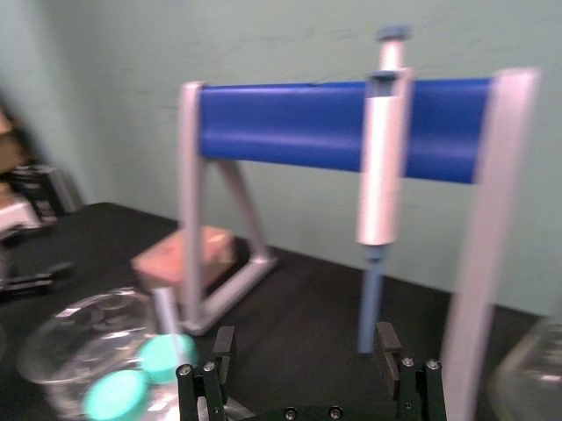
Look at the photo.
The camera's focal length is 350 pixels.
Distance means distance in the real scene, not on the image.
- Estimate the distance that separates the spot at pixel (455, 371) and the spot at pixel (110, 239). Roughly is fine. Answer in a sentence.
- A straight line from the spot at pixel (455, 371) to the spot at pixel (110, 239) would be 60cm long.
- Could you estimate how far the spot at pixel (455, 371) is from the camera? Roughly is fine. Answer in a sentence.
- The spot at pixel (455, 371) has a depth from the camera of 26cm.
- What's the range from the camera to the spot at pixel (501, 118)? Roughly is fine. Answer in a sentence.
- The estimated depth of the spot at pixel (501, 118) from the camera is 21cm.
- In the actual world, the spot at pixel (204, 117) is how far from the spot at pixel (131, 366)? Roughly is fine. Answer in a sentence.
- Measured point to point, the spot at pixel (204, 117) and the spot at pixel (131, 366) are 23cm apart.
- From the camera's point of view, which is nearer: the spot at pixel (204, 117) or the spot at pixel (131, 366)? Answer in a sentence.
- The spot at pixel (204, 117) and the spot at pixel (131, 366) differ in depth, and the closer of them is the spot at pixel (131, 366).
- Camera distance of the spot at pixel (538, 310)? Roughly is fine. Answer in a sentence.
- The range from the camera to the spot at pixel (538, 310) is 64cm.
